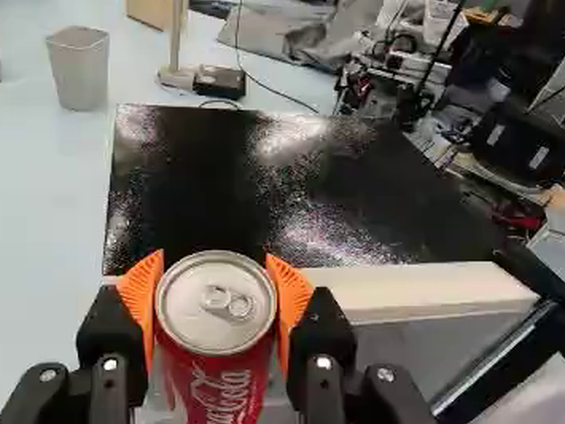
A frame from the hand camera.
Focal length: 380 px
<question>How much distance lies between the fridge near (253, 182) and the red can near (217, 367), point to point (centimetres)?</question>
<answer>34 centimetres</answer>
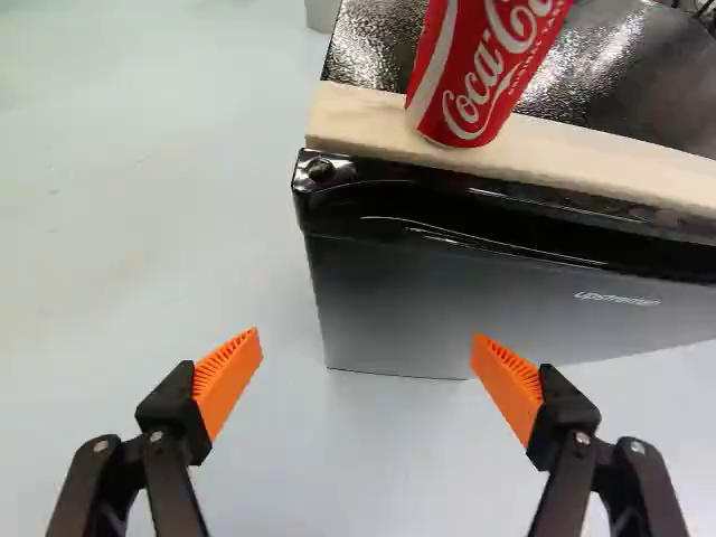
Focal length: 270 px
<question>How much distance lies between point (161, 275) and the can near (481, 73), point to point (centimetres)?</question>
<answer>106 centimetres</answer>
